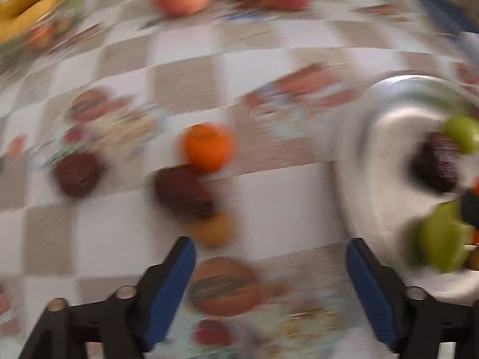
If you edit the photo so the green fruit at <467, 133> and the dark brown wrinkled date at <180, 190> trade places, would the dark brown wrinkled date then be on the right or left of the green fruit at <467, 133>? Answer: Right
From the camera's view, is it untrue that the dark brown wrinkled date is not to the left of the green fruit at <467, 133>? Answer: Yes
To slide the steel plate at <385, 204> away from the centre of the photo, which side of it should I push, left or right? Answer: Left
